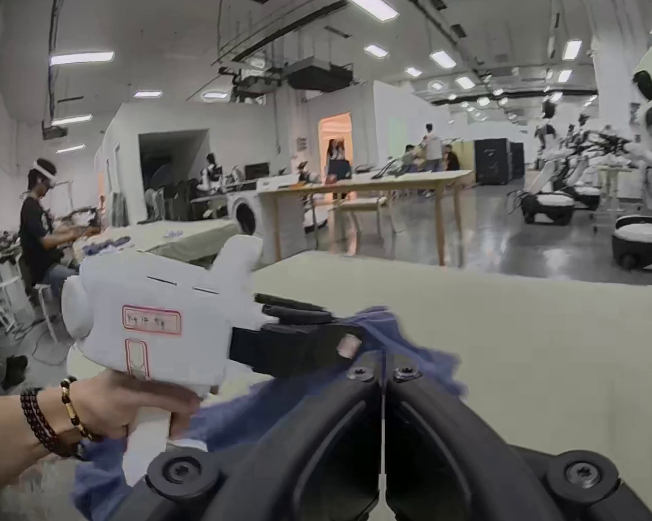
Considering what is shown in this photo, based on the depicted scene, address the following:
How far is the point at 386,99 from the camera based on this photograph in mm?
6476

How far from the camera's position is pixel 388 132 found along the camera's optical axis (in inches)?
263.58

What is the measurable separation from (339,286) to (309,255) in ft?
1.468

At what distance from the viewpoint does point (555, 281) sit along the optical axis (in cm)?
71.2

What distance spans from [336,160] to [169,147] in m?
6.123

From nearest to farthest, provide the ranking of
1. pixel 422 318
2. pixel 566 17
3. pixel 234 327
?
pixel 234 327
pixel 422 318
pixel 566 17

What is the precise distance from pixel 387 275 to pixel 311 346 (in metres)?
0.848

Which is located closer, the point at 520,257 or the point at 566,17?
the point at 520,257

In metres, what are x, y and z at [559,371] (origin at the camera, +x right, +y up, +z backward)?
(0.410, -0.221, -0.387)

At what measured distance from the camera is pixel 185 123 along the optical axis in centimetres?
611.7

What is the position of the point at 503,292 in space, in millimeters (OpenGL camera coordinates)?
(509, -105, -733)

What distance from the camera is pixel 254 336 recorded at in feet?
0.606

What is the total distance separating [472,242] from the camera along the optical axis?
2745mm

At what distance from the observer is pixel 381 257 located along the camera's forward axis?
9.101 ft

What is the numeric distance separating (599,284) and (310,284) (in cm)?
97.8

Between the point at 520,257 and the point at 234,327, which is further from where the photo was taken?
the point at 520,257

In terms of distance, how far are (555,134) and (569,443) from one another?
348.5 cm

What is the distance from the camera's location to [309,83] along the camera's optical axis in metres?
6.290

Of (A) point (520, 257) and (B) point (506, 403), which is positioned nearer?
(B) point (506, 403)

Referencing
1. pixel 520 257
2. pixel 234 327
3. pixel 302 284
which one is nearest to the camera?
pixel 234 327

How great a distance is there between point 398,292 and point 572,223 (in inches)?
130.88

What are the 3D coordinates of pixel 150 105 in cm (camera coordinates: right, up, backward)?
(-437.3, 345.1, -553.5)

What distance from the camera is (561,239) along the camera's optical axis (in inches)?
87.71
